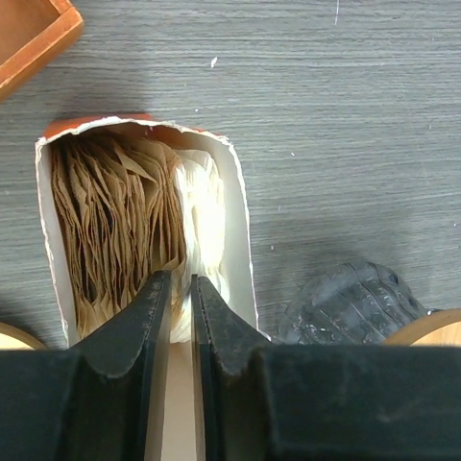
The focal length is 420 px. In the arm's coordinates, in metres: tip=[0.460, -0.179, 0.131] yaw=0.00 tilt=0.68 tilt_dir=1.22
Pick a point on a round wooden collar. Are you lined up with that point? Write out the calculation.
Round wooden collar: at (454, 327)
Going straight down, the gripper lands at: (131, 220)
Error right in the picture ≈ 0.138 m
Error up in the picture ≈ -0.037 m
Picture right, in the arm's axes = (cos(yaw), sin(yaw)) = (cos(0.00), sin(0.00)) = (1.000, 0.000)
Picture up, in the arm's axes = (-sin(yaw), cos(yaw)) = (0.000, 1.000)
Move = error right * picture right + error up * picture up = 0.138 * (1.000, 0.000) + (-0.037) * (0.000, 1.000) = (0.138, -0.037) m
Goal = tip + move = (0.460, -0.179) + (0.138, -0.037) = (0.598, -0.216) m
Length of the move = sqrt(0.138^2 + (-0.037)^2) = 0.143 m
Lined up (within 0.02 m)? 0.143 >= 0.02, so no
